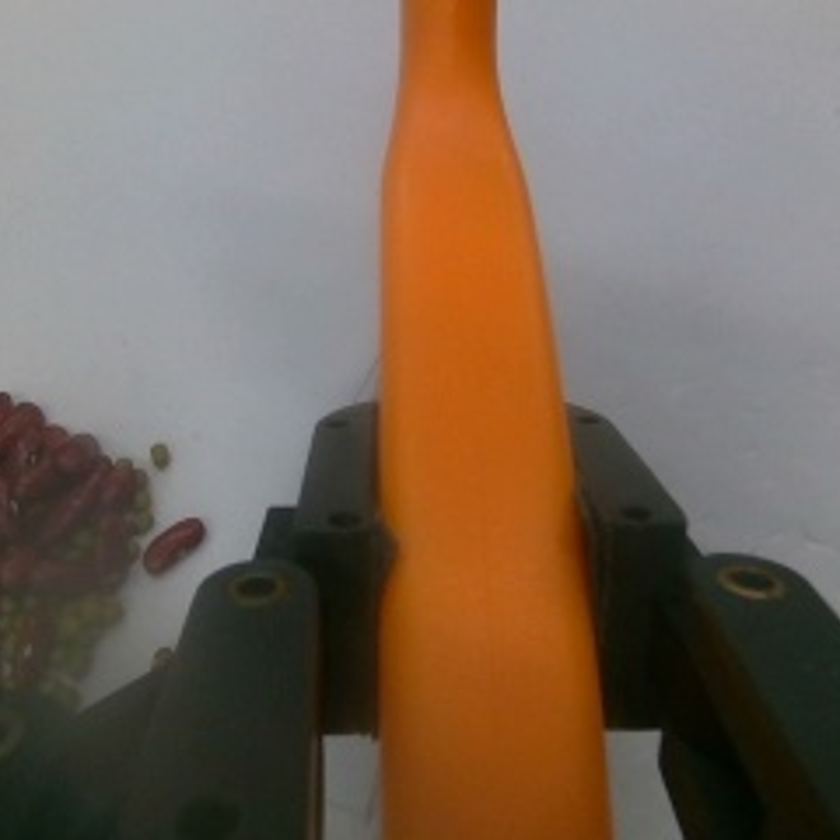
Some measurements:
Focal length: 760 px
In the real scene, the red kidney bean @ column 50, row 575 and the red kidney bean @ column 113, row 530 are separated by 0.6 inches, point to point.
